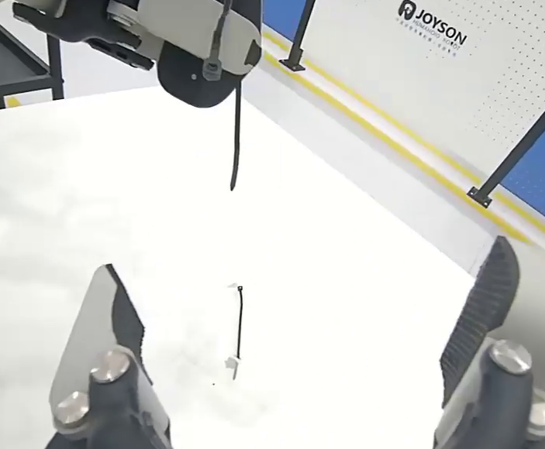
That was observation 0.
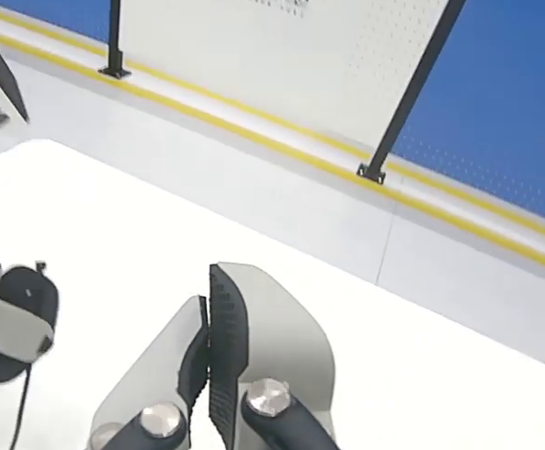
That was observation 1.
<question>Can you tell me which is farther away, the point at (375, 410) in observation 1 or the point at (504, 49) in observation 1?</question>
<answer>The point at (504, 49) in observation 1</answer>
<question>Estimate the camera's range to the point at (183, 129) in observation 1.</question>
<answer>1818 mm</answer>
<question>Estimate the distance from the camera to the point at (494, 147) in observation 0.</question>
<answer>1311 mm</answer>
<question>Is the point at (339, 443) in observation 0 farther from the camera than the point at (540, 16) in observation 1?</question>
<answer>No</answer>
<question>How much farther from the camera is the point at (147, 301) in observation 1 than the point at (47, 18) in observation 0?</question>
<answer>308 mm</answer>
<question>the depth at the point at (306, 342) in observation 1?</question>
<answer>91 mm</answer>
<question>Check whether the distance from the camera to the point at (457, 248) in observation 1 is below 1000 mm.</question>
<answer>No</answer>
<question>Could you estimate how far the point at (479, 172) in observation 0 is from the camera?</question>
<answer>1375 mm</answer>
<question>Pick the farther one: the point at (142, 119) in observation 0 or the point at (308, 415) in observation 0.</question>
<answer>The point at (142, 119) in observation 0</answer>
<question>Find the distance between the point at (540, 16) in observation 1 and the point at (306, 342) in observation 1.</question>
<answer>1489 mm</answer>
